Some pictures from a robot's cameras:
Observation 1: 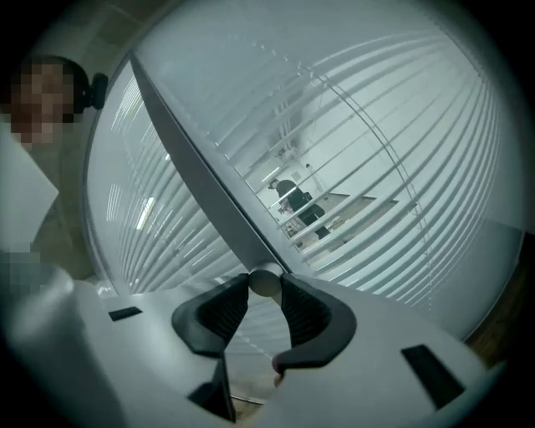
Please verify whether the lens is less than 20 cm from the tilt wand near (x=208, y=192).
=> Yes.
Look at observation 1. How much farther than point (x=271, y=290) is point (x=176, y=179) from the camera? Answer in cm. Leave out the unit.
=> 6.8
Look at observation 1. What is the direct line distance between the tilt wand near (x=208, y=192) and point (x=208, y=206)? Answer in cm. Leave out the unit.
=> 1.3
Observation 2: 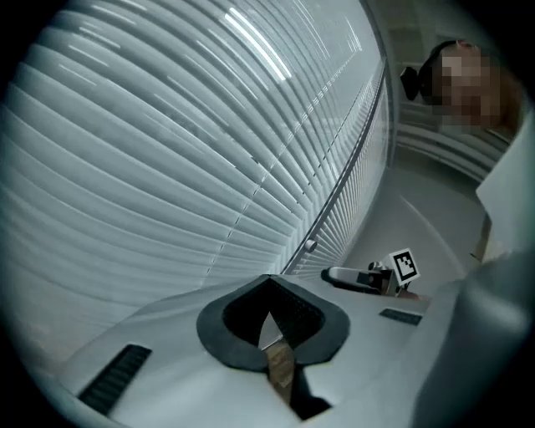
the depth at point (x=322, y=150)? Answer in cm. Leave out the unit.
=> 23.1
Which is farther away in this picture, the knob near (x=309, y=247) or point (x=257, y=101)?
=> knob near (x=309, y=247)
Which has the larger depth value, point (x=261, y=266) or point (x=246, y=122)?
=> point (x=261, y=266)
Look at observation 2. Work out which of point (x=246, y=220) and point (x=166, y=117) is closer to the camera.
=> point (x=166, y=117)
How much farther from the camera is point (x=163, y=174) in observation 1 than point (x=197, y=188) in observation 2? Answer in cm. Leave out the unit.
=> 3.0
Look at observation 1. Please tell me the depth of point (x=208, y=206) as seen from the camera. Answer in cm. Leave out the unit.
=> 10.9
